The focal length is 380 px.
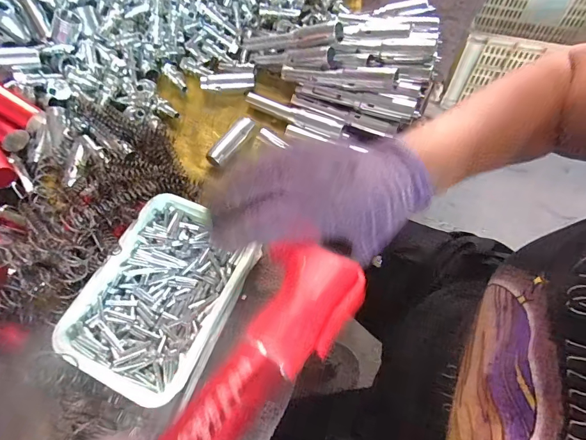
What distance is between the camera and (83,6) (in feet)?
1.59

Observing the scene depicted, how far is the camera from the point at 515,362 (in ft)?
0.73

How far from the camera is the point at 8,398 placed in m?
0.33

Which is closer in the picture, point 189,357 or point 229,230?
point 229,230

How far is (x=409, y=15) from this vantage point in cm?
54.1

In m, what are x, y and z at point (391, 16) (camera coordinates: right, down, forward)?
(0.140, -0.290, 0.538)

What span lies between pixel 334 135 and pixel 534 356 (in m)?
0.31

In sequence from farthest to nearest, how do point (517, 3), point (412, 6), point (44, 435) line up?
point (517, 3)
point (412, 6)
point (44, 435)

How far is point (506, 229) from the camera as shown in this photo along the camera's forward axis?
44.30 inches

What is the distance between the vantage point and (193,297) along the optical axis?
0.37 metres

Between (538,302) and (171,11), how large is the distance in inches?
20.91

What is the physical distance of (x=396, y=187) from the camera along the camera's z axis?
0.25 m

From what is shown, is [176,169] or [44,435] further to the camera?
[176,169]

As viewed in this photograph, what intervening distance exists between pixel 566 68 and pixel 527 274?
171 millimetres

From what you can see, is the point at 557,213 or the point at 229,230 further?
the point at 557,213

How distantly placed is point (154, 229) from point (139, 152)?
0.11 meters

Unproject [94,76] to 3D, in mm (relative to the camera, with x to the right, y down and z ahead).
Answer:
(-246, -178, 467)

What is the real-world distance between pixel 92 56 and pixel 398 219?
44.3 cm

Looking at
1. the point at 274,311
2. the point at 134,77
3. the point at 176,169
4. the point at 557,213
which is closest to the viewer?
the point at 274,311

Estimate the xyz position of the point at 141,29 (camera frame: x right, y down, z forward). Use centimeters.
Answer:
(-21.4, -27.0, 53.3)

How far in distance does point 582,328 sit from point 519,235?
104.8 centimetres

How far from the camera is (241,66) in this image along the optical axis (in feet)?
1.69

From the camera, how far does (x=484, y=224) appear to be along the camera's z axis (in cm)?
114.1
